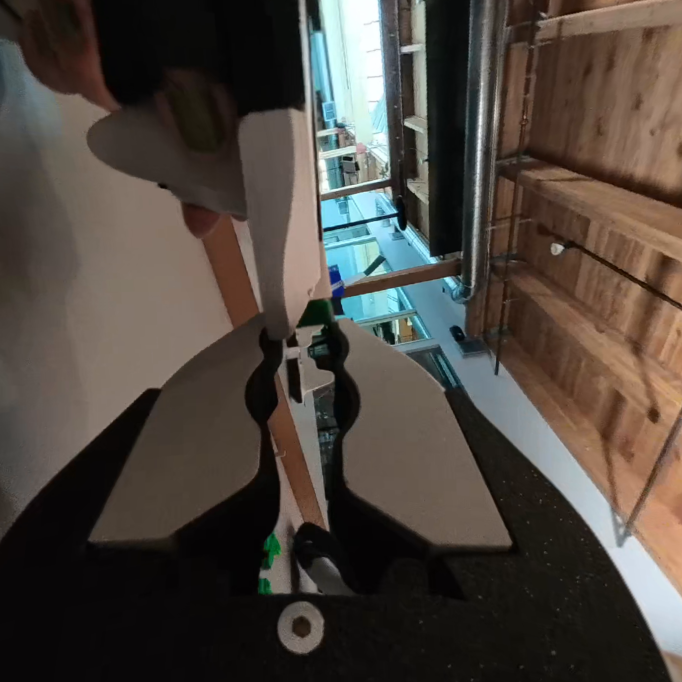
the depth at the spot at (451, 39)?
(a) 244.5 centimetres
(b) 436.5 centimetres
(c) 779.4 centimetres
b
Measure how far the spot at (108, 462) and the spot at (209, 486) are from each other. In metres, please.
0.021 metres
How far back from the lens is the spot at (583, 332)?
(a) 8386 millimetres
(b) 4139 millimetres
b
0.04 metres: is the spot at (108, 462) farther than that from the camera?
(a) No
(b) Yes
b
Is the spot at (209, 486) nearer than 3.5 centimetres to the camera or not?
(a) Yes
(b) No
b
